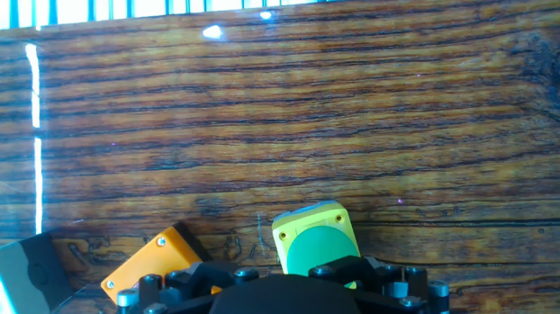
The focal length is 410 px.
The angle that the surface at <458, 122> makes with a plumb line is 90°.
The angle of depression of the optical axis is 89°.
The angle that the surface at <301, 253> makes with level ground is 13°.
